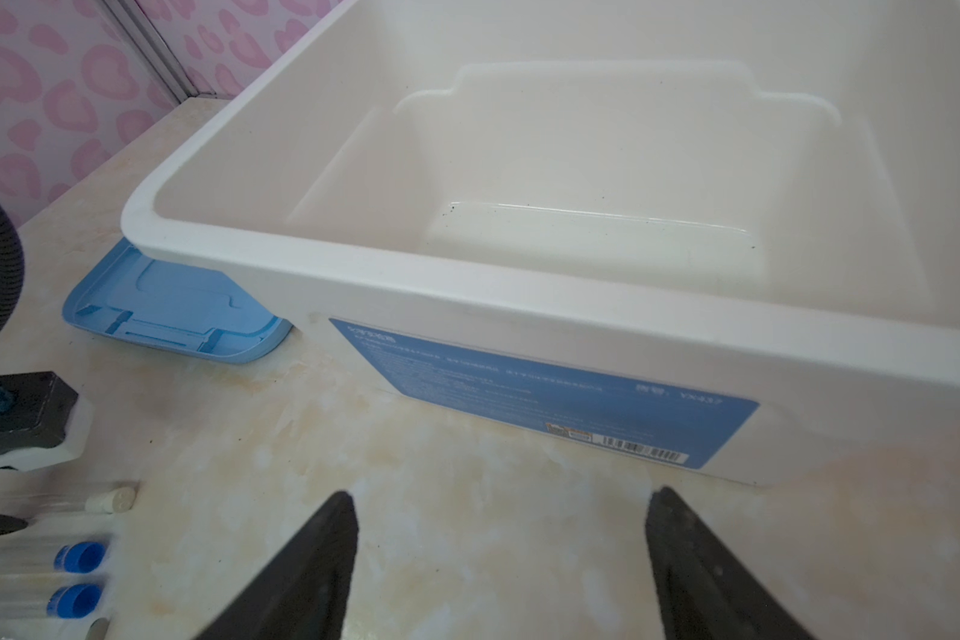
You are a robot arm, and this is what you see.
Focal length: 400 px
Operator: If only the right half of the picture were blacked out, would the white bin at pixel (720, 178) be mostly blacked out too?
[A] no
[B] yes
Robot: B
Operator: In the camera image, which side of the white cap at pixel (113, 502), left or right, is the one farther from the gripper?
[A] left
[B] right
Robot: A
